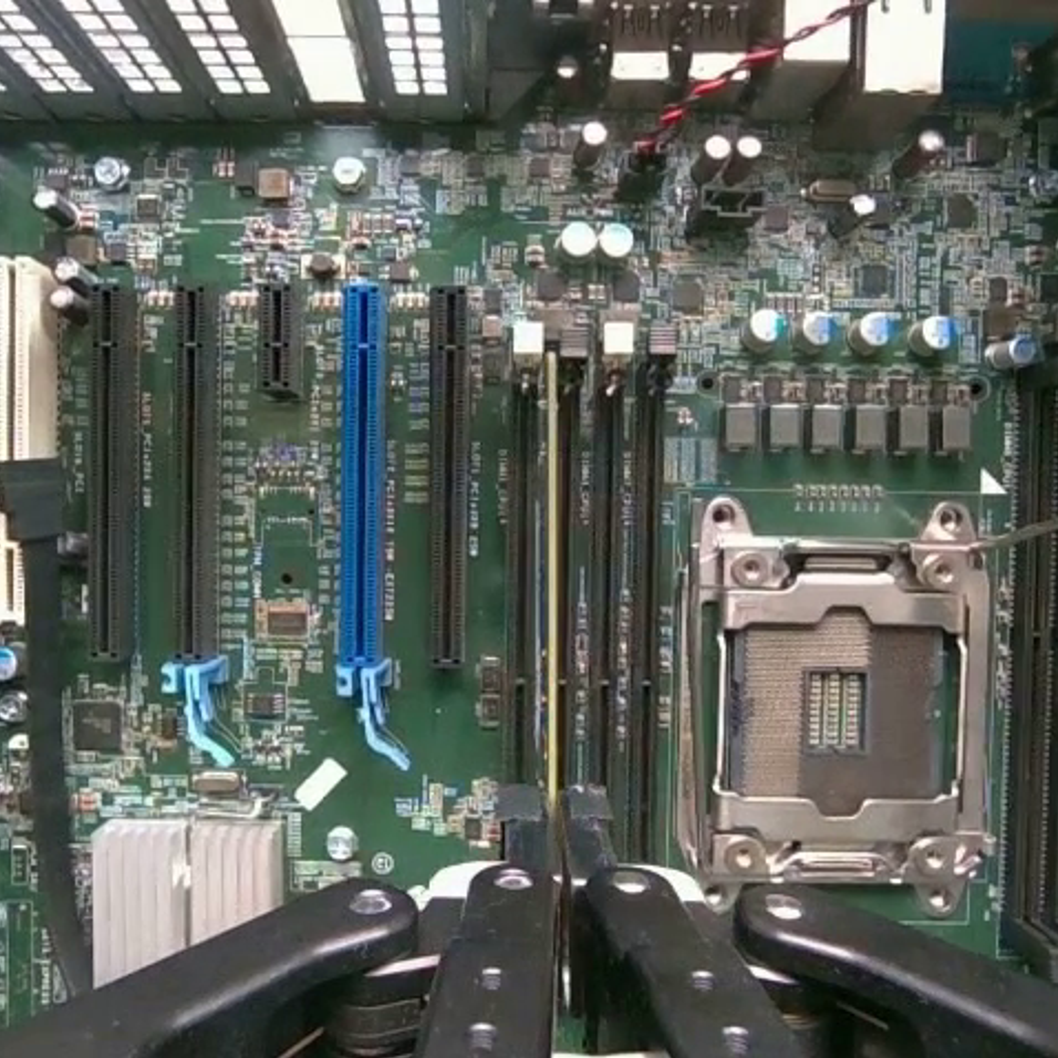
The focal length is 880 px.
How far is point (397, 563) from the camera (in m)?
0.216
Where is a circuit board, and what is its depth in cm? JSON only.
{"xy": [465, 211], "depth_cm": 21.5}
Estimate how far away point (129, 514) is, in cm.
21.2
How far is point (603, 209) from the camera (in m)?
0.214
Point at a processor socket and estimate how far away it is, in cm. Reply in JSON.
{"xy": [839, 673], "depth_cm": 21.4}
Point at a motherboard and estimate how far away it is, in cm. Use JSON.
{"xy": [494, 454], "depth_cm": 21.6}
